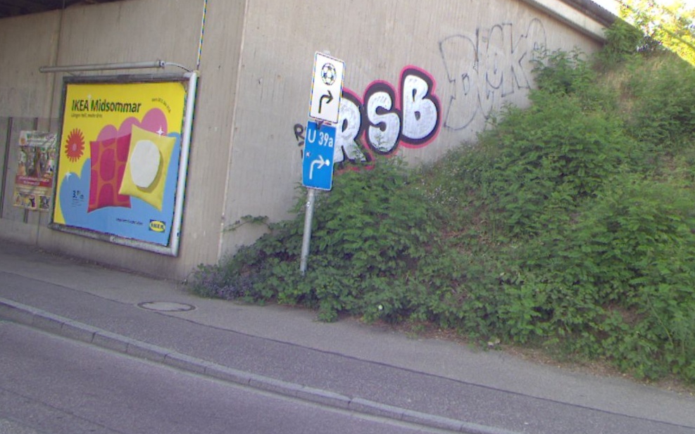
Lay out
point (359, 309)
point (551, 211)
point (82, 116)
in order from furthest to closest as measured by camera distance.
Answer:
1. point (82, 116)
2. point (551, 211)
3. point (359, 309)

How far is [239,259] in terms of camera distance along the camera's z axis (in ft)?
33.9

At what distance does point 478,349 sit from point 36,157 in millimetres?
9968

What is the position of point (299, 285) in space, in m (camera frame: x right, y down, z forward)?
(-0.64, 0.91, 9.55)

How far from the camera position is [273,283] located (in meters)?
9.34

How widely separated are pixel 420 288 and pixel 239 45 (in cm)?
437

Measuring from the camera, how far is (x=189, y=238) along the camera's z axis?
1081 cm

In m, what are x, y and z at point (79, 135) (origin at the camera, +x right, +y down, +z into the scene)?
(-4.79, -1.40, 12.80)

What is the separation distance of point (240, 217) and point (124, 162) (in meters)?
2.61

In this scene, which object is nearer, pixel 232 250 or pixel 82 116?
pixel 232 250

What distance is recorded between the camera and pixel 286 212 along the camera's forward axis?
1105cm

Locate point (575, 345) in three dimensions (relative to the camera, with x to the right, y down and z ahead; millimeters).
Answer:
(2663, 1440, 7940)

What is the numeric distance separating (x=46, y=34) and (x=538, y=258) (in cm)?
1052

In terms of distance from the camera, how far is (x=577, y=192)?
34.9 ft

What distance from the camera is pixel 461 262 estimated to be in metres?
9.07

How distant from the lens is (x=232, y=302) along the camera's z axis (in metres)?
9.45

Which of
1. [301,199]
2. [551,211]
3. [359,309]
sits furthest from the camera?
[301,199]

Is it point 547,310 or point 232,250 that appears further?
point 232,250

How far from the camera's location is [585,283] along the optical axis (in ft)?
28.3

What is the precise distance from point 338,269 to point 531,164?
365cm

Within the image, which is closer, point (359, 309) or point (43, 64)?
point (359, 309)

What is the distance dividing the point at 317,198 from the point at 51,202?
5.77 meters

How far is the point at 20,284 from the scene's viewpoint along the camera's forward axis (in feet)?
31.1
